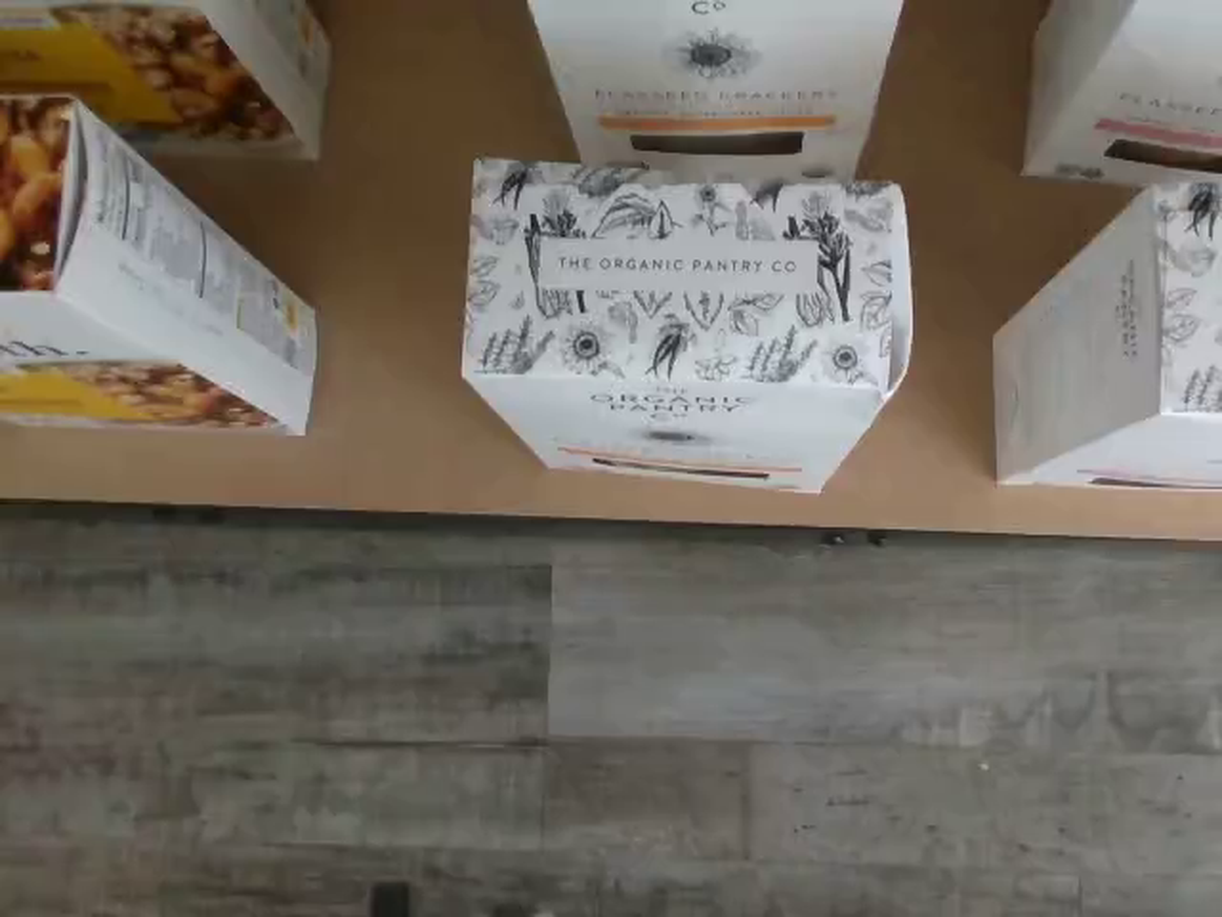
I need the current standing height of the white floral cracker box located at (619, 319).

It's 194 millimetres tall.

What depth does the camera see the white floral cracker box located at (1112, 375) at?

The depth is 347 millimetres.

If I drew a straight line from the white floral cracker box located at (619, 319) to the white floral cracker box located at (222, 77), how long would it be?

It comes to 232 millimetres.

